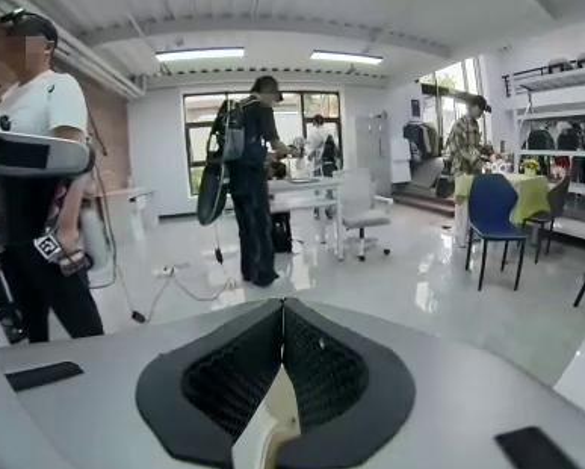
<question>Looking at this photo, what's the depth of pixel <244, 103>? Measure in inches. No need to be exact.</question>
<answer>53 inches</answer>
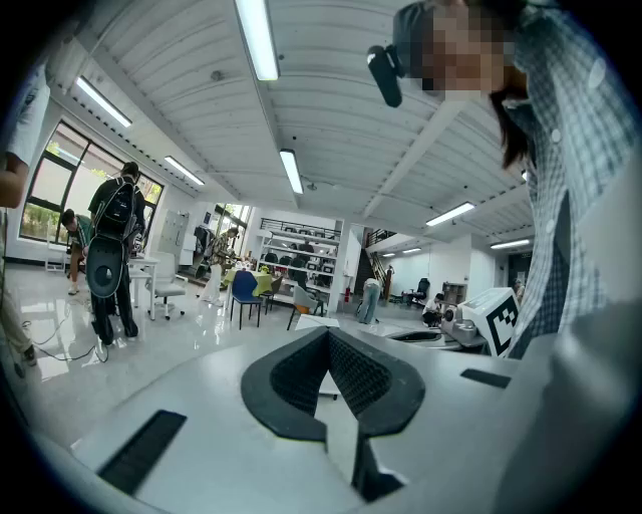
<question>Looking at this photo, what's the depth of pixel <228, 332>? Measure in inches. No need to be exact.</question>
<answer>67 inches</answer>
